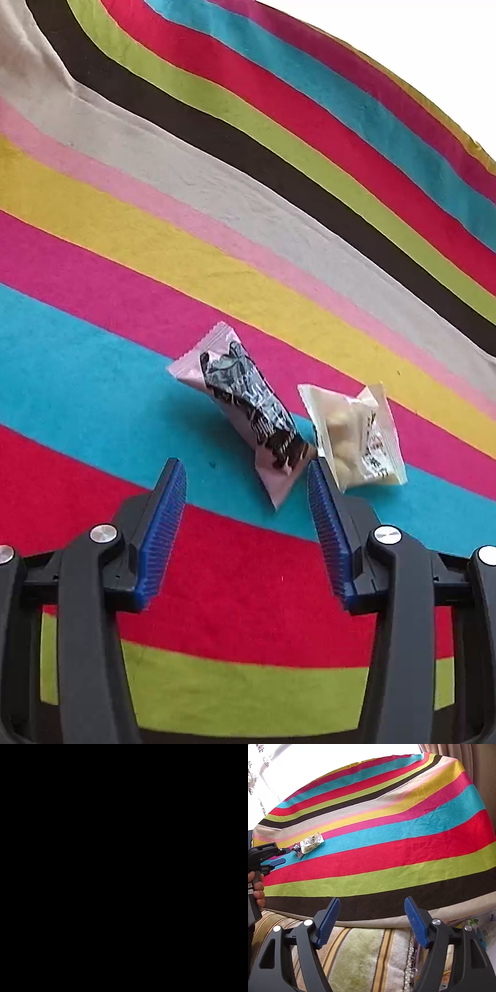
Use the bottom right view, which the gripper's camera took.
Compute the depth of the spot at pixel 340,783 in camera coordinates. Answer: 449 millimetres
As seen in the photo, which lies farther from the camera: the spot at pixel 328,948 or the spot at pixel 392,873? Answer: the spot at pixel 392,873
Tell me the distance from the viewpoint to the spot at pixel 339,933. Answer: 160 millimetres
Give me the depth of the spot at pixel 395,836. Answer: 254 millimetres
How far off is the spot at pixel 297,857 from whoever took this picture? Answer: 329 millimetres
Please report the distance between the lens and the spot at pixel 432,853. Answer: 203 millimetres
